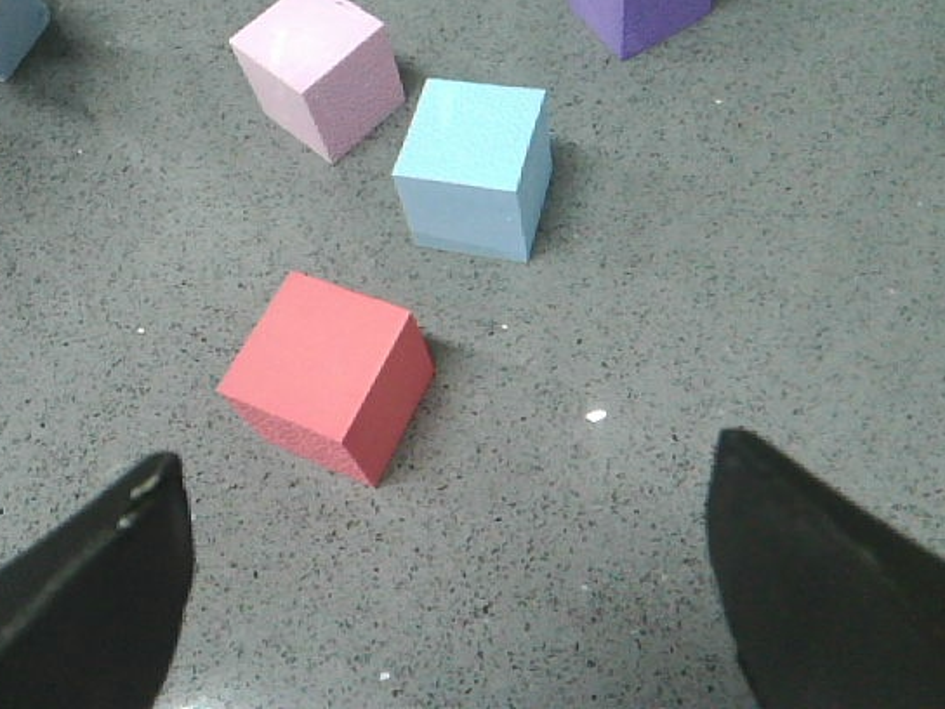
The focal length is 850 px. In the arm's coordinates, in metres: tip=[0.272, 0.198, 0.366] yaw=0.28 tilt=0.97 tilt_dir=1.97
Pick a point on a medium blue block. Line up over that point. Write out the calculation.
Medium blue block: pixel (471, 174)
Where the gripper would land: below the image
Offset right in the image ≈ -0.022 m
Offset up in the image ≈ 0.213 m
Image right, in the arm's axes = (cos(yaw), sin(yaw)) = (cos(0.28), sin(0.28)) = (0.961, 0.276)
Image up, in the arm's axes = (-sin(yaw), cos(yaw)) = (-0.276, 0.961)
Move = offset right · image right + offset up · image up = -0.022 · (0.961, 0.276) + 0.213 · (-0.276, 0.961) = (-0.080, 0.199) m
Goal = tip + move = (0.272, 0.198) + (-0.080, 0.199) = (0.192, 0.397) m
Distance to move = √((-0.080)² + 0.199²) = 0.214 m
Already lined up (within 0.02 m)? 0.214 ≥ 0.02, so no
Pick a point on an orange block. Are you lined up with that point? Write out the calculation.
Orange block: pixel (332, 371)
Where the gripper would land: below the image
Offset right in the image ≈ -0.082 m
Offset up in the image ≈ 0.123 m
Image right, in the arm's axes = (cos(yaw), sin(yaw)) = (cos(0.28), sin(0.28)) = (0.961, 0.276)
Image up, in the arm's axes = (-sin(yaw), cos(yaw)) = (-0.276, 0.961)
Move = offset right · image right + offset up · image up = -0.082 · (0.961, 0.276) + 0.123 · (-0.276, 0.961) = (-0.113, 0.096) m
Goal = tip + move = (0.272, 0.198) + (-0.113, 0.096) = (0.159, 0.294) m
Distance to move = √((-0.113)² + 0.096²) = 0.148 m
Lined up (within 0.02 m)? 0.148 ≥ 0.02, so no
